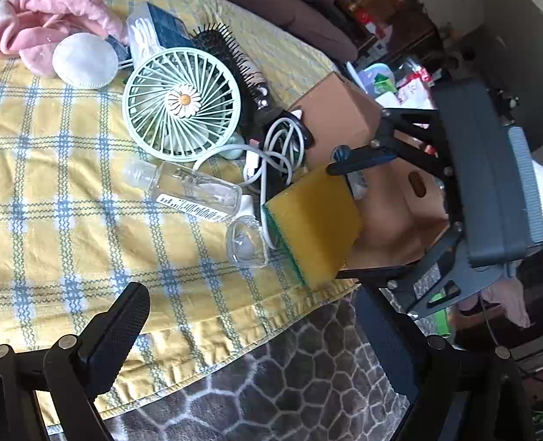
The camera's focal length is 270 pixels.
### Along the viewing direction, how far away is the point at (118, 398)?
I'd estimate 9.9 cm.

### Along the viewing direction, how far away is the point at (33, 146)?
I'd estimate 11.0 cm.

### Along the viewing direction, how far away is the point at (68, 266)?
I'd estimate 10.9 cm.

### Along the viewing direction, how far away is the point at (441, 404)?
I'd estimate 4.5 cm.

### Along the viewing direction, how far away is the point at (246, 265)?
I'd estimate 19.0 cm.

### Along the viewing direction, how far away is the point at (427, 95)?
I'd estimate 65.0 cm.

